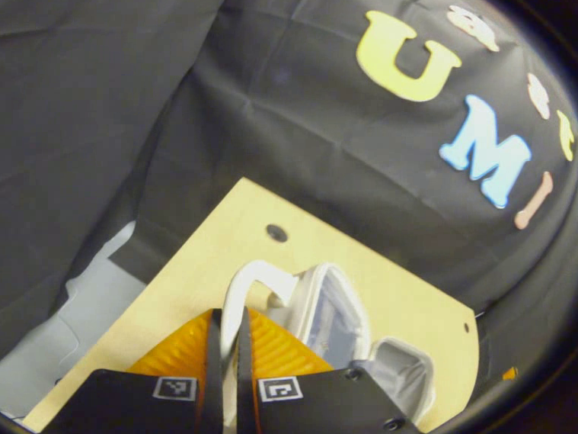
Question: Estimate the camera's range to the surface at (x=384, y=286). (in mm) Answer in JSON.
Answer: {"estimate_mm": 697}

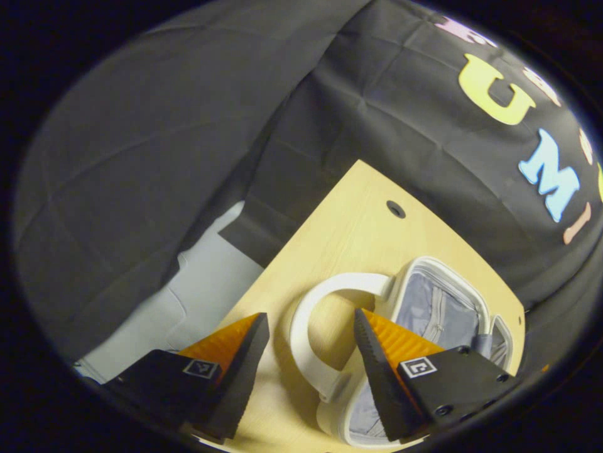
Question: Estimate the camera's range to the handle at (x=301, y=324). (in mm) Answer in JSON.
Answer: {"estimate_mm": 182}

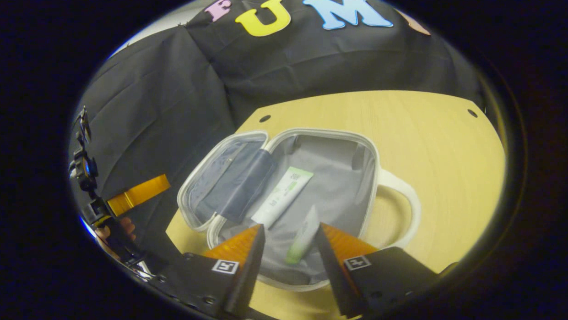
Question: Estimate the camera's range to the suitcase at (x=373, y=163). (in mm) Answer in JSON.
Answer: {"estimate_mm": 202}

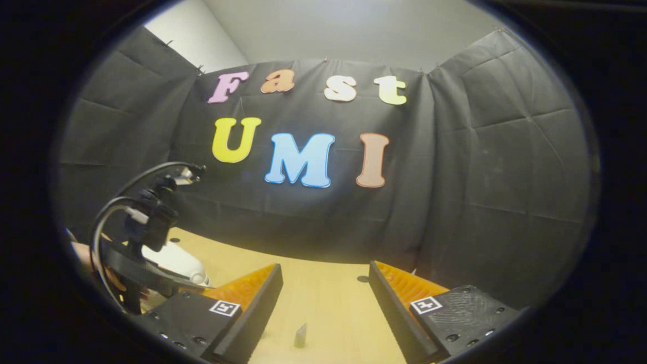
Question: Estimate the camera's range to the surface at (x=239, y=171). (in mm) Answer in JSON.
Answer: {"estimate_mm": 870}

